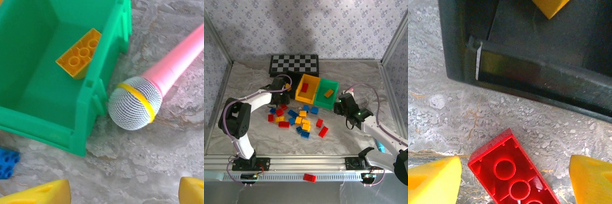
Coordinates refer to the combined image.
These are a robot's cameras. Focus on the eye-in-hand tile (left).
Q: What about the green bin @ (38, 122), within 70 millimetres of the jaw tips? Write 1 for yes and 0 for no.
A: 0
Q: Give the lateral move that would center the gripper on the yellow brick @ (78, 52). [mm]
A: 53 millimetres to the left
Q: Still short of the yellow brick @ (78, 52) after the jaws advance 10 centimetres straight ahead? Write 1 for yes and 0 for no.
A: 1
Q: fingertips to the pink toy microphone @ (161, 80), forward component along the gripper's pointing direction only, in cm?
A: 12.5 centimetres
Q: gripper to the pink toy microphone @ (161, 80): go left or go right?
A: Right
